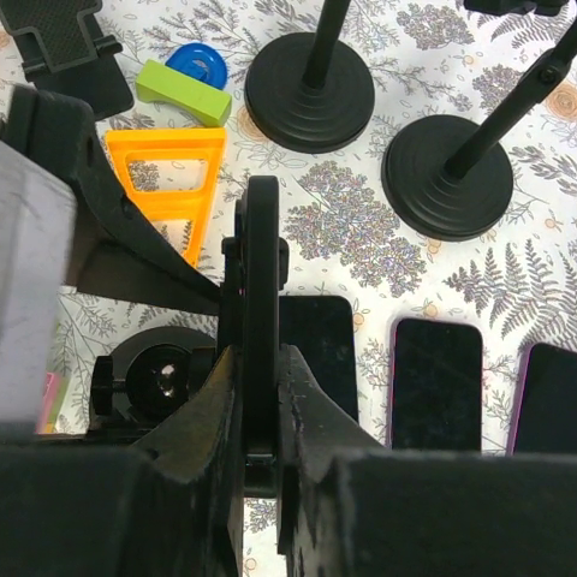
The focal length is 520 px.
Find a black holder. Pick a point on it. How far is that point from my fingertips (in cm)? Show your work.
Where the fingertips would meet: pixel (260, 358), depth ≈ 14.9 cm
Black holder: pixel (309, 95), depth ≈ 43.3 cm
Forward = object depth − fingertip depth = 43.3 − 14.9 = 28.4 cm
Right of the fingertips ≈ 3.9 cm
Down from the fingertips ≈ -18.4 cm
Straight-line distance = √(forward² + right² + down²) = √(28.4² + 3.9² + (-18.4)²) = 34.1 cm
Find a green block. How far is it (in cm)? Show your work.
Position in the image: (164, 84)
Edge pixels: (137, 76), (229, 112)
Size in the image = √((229 − 137)² + (112 − 76)²) = 99 px
Physical size ≈ 7.9 cm
Depth = focal length × physical size ÷ size in the image = 520 × 7.9 ÷ 99 = 41.5 cm
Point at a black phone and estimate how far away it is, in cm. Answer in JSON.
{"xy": [316, 317], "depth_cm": 39.6}
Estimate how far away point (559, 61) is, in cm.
29.7
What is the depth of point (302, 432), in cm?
8.5
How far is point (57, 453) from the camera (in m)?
0.03
